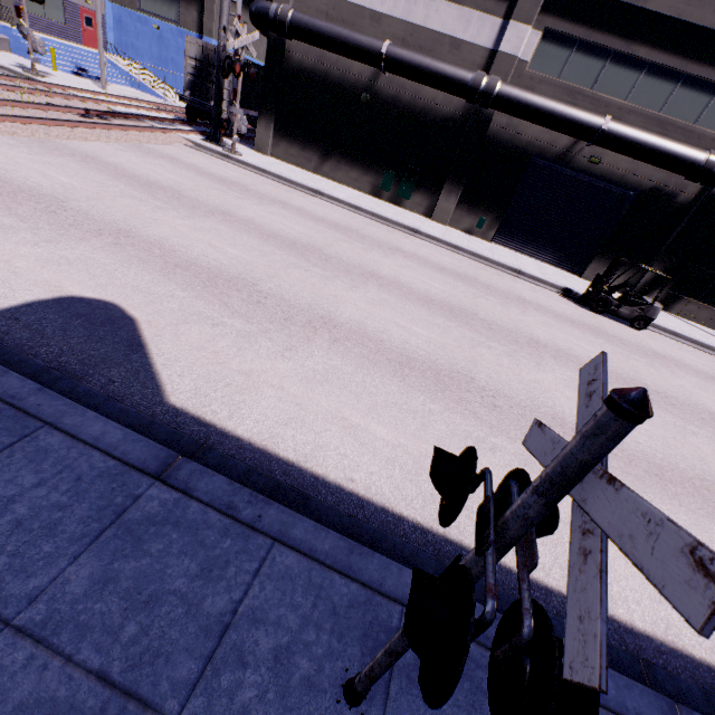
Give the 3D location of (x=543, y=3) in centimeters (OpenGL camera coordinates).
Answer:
(771, 1466, -1482)

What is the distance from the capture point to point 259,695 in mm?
2381

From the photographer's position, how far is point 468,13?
51.2ft

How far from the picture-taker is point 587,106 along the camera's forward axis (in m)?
15.9

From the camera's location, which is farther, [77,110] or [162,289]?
[77,110]

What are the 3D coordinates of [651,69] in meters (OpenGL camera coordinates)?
(12.24, 11.96, -14.86)

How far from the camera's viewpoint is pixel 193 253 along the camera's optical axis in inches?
320

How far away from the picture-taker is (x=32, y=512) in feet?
9.32

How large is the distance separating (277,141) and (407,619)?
23.7 meters

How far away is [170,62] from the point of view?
30312mm

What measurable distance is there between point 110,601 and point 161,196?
1109 cm

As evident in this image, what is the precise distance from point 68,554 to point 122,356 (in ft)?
9.27

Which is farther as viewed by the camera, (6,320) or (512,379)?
(512,379)

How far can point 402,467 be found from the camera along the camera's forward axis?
4.75 meters

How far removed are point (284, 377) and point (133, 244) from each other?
4.98 metres

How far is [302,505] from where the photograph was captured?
3799 millimetres

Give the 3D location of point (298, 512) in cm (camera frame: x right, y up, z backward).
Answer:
(-61, -161, -373)

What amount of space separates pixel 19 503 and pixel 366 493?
318 cm

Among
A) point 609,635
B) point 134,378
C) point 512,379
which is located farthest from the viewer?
point 512,379

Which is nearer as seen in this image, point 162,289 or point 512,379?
point 162,289

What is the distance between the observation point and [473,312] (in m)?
10.5

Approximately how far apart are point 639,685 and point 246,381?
5229 millimetres

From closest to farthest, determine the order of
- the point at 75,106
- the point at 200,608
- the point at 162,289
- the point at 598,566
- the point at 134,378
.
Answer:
the point at 598,566 < the point at 200,608 < the point at 134,378 < the point at 162,289 < the point at 75,106
